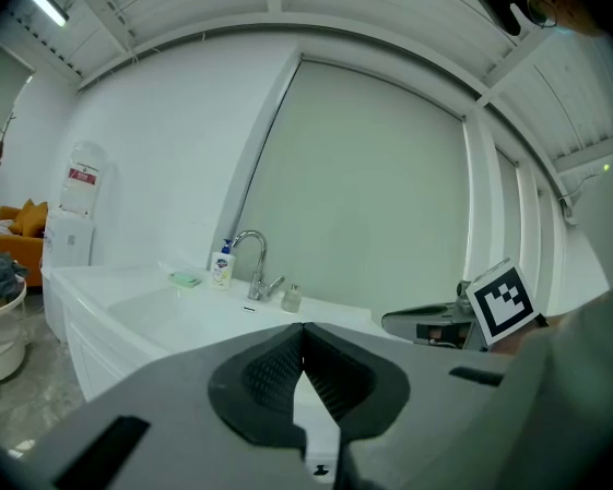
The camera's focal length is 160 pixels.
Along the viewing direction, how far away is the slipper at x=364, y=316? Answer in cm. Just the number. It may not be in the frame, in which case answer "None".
None
Is a white soap dispenser in the frame? Answer yes or no.
yes
